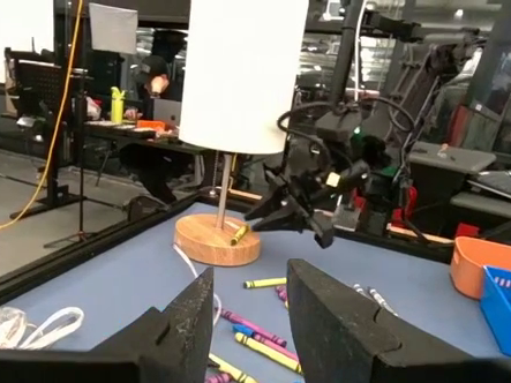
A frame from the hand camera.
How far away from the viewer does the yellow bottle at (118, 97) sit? 2455 millimetres.
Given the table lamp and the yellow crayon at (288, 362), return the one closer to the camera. The yellow crayon.
